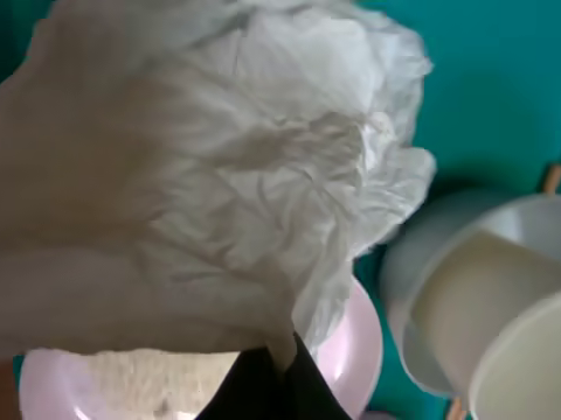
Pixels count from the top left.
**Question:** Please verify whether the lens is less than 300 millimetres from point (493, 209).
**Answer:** Yes.

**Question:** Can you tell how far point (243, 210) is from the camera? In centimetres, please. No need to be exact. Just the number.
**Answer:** 13

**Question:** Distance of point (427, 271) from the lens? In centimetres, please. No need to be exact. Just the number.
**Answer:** 17

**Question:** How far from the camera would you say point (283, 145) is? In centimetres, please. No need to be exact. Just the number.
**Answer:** 15

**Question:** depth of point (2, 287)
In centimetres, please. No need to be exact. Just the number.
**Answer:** 12

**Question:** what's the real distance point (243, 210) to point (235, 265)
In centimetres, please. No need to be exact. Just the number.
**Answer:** 2

